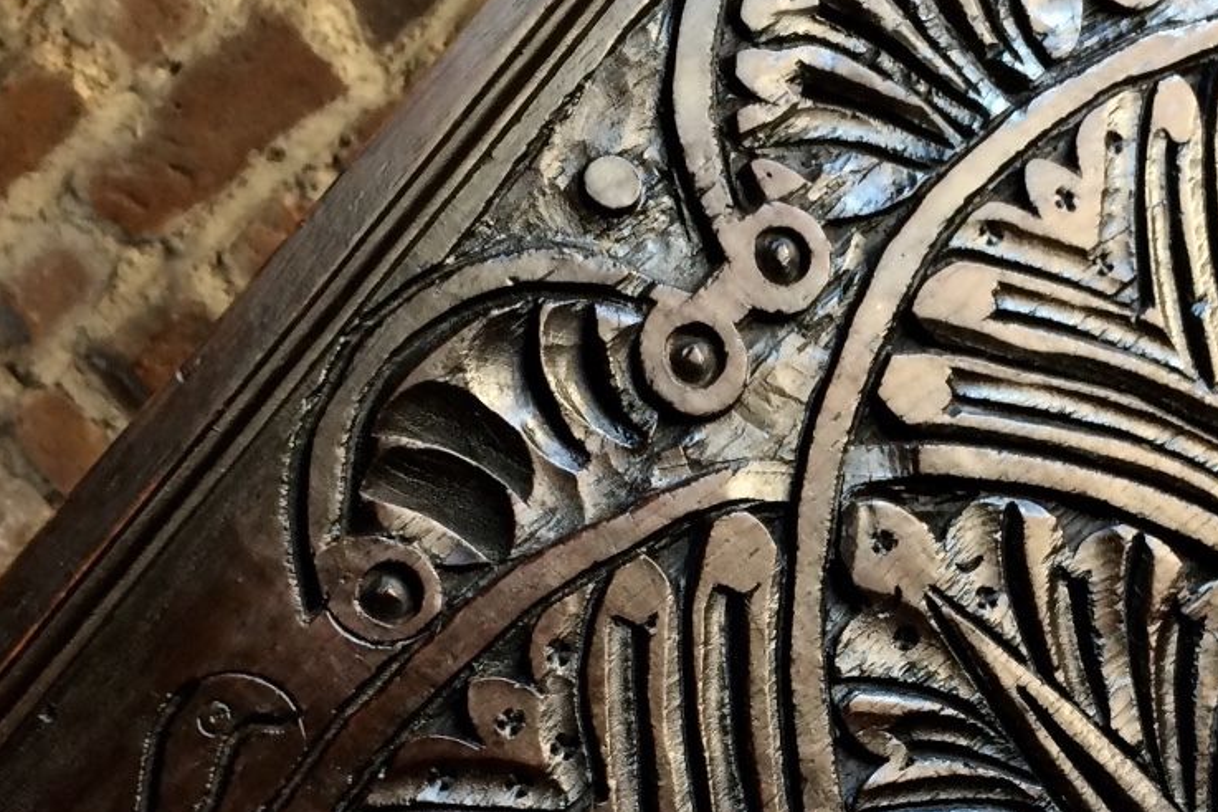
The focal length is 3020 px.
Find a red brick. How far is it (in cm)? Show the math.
Position in the image: (215, 124)
Edge pixels: (103, 220), (308, 42)
Size in pixels = sqrt((308 - 103)**2 + (220 - 42)**2) = 271 px
Actual size ~ 20.0 cm
Depth = focal length * actual size / size in pixels = 3020 * 20.0 / 271 = 222.9 cm
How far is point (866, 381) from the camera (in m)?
1.49
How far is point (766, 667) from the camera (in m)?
1.44
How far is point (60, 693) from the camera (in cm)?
133.4
